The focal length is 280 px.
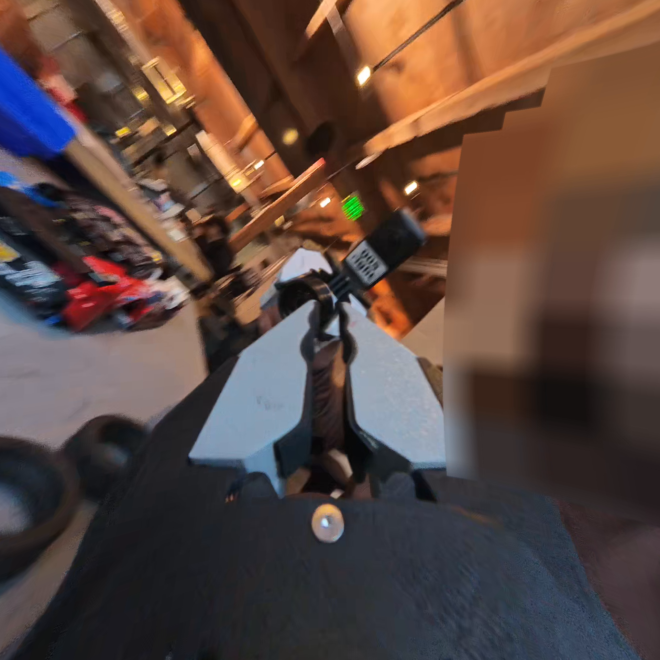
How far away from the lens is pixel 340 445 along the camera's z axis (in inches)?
19.14

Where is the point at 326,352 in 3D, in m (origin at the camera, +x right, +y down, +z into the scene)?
(-0.005, 0.029, 0.353)

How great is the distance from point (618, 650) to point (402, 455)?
0.039 m

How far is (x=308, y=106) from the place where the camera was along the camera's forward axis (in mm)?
3725

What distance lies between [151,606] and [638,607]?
0.983 ft

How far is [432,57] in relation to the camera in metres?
2.487

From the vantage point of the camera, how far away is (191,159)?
482.4cm

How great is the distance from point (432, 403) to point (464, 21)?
10.882 ft

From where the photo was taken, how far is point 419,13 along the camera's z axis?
231.1 cm

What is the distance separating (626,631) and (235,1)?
16.368 feet

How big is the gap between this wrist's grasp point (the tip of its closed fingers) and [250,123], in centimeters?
559.9

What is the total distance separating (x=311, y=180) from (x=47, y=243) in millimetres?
4360

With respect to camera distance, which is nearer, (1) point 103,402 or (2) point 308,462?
(1) point 103,402

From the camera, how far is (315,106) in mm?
3776

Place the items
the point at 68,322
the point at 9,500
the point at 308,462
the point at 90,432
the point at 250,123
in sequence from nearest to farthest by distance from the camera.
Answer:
the point at 9,500, the point at 90,432, the point at 68,322, the point at 308,462, the point at 250,123

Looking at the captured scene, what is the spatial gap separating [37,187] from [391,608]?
331mm

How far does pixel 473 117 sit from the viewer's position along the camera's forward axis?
2502 millimetres

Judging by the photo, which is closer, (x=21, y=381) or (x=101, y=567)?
(x=101, y=567)

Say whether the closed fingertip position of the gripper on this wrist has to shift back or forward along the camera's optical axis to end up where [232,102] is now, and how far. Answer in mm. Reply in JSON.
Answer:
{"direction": "forward", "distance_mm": 4323}

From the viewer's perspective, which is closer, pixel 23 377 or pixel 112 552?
pixel 112 552

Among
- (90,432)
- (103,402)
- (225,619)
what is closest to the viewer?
(225,619)

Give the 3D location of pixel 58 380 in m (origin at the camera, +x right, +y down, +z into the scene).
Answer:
(-0.151, 0.028, 0.154)

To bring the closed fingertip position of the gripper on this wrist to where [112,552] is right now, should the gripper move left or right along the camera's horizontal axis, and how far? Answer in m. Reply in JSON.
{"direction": "left", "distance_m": 0.038}

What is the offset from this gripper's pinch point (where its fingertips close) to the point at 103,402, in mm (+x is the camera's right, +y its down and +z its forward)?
(-138, 59, 16)

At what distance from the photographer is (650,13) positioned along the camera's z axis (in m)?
1.298

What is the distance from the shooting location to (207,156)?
487.7 centimetres

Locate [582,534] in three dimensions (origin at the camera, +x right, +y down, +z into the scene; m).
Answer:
(0.204, 0.164, 0.223)
